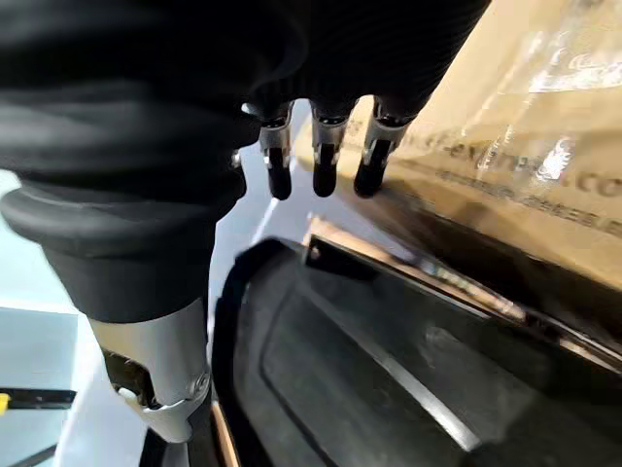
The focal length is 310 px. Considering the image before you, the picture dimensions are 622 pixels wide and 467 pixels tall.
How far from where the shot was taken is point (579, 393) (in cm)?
11.7

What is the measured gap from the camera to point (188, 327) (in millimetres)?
73

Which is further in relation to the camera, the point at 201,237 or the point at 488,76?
the point at 488,76

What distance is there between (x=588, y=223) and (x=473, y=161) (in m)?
0.05

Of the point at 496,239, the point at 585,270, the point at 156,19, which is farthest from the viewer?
the point at 496,239

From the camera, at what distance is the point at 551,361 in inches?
4.95

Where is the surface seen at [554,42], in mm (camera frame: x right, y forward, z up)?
(100, 117, 80)

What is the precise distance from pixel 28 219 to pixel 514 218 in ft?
0.45

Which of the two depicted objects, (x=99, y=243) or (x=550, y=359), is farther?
(x=550, y=359)

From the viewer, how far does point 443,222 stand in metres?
0.14

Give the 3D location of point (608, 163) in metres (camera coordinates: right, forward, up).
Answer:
(0.097, 0.094, 0.026)

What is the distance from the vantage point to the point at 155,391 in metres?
0.08

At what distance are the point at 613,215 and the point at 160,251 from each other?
0.406 ft

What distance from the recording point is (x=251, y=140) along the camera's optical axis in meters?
0.06

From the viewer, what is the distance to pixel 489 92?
133 mm

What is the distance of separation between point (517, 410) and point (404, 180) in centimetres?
11.1

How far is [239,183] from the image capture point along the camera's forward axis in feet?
0.21

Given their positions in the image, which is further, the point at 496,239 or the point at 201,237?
the point at 496,239

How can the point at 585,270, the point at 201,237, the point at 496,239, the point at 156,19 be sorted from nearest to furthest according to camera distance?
the point at 156,19 → the point at 201,237 → the point at 585,270 → the point at 496,239

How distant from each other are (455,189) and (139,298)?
0.13 m

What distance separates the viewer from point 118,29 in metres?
0.04

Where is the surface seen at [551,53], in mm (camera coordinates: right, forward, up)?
(98, 117, 75)
